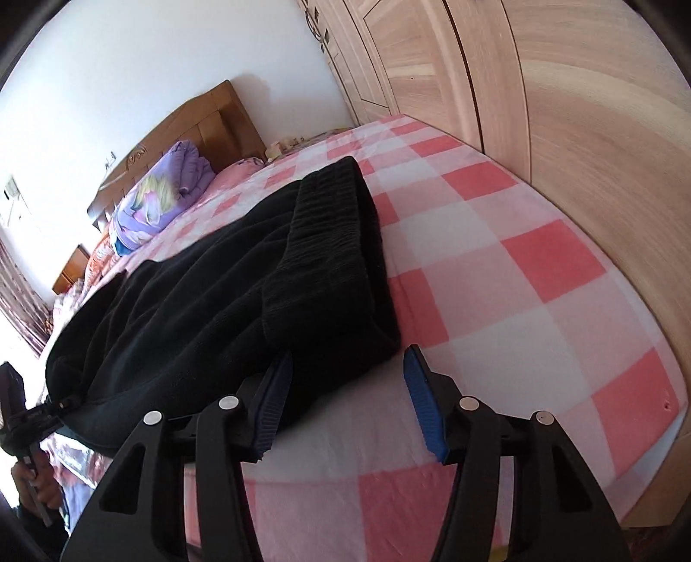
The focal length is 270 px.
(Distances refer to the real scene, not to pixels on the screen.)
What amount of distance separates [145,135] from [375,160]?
6.750ft

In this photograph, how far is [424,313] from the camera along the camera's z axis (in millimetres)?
141

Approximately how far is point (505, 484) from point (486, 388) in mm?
46

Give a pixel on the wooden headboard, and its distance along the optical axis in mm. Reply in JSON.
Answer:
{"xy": [190, 126], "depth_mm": 1262}

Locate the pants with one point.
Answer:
(225, 303)

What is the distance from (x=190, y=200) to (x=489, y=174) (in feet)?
4.434

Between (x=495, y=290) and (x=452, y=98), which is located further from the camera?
(x=452, y=98)

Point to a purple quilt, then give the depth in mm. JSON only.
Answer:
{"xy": [164, 199], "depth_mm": 1025}

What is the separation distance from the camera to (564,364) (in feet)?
0.295

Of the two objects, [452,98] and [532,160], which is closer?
[532,160]

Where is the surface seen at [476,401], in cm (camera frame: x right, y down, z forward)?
(4.1, 3.7, 7.2)

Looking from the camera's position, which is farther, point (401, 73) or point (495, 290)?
point (401, 73)

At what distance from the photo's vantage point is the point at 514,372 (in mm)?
101

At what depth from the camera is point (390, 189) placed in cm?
24.2

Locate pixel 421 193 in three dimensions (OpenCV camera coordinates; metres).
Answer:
(0.065, -0.083, 0.220)

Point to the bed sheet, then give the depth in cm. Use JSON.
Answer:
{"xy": [497, 260], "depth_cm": 14.5}

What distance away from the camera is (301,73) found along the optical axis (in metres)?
1.252

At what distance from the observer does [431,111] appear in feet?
1.035

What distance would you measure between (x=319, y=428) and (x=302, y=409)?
14mm

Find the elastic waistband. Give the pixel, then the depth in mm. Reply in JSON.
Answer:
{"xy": [333, 225], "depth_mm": 156}

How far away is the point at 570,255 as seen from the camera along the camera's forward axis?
122mm

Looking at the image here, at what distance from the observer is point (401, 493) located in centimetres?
8.5
